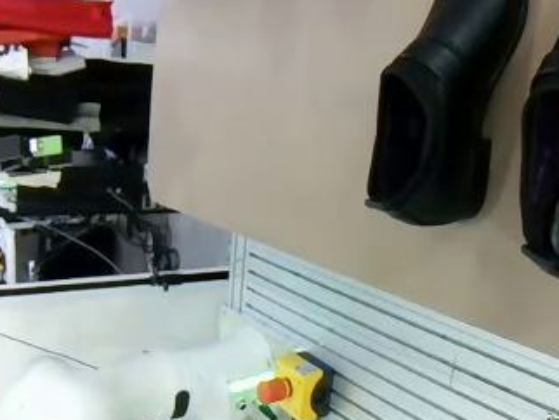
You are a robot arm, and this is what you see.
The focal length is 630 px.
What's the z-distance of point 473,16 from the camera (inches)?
Approximately 17.5 inches.

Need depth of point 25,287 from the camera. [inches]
Approximately 46.4 inches.

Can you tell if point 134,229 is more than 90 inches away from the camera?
Yes.

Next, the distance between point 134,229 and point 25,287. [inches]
Approximately 96.6 inches.

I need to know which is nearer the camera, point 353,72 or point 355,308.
Point 353,72.

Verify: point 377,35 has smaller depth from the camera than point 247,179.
Yes.

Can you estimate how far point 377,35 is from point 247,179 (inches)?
Approximately 11.1 inches.

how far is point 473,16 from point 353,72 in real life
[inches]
Approximately 8.1 inches.

